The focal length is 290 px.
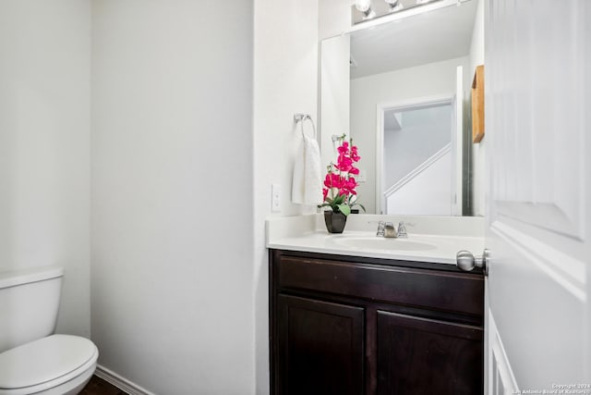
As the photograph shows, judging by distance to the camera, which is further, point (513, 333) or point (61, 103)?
point (61, 103)

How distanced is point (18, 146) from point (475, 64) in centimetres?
238

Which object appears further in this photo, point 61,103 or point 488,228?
point 61,103

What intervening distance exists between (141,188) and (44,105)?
0.72 meters

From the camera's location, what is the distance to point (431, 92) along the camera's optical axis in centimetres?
160

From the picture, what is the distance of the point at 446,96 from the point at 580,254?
5.22ft

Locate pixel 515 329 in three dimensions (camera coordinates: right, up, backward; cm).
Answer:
(29, -18, -39)

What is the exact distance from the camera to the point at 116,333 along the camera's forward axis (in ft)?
5.58

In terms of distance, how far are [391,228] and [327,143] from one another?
0.66 metres

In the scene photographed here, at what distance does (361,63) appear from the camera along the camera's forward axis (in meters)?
1.77

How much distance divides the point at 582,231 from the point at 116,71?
2077mm

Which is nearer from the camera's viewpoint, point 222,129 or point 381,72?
point 222,129

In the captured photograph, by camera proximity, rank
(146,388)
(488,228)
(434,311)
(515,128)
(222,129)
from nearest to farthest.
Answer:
(515,128)
(488,228)
(434,311)
(222,129)
(146,388)

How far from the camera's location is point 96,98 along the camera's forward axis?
1.80m

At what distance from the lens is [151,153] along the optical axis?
153cm

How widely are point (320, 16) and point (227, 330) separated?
1900 millimetres

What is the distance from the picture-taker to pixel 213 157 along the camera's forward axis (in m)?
1.32

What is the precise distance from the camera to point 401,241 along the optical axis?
57.5 inches

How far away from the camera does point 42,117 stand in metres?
1.61

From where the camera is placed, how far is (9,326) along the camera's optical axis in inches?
54.4

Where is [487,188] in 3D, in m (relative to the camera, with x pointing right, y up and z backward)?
(0.44, 0.02, -0.67)

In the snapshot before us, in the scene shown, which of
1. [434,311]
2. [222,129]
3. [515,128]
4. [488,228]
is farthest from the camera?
[222,129]

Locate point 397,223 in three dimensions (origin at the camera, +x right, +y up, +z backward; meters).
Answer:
(0.58, -0.15, -1.65)
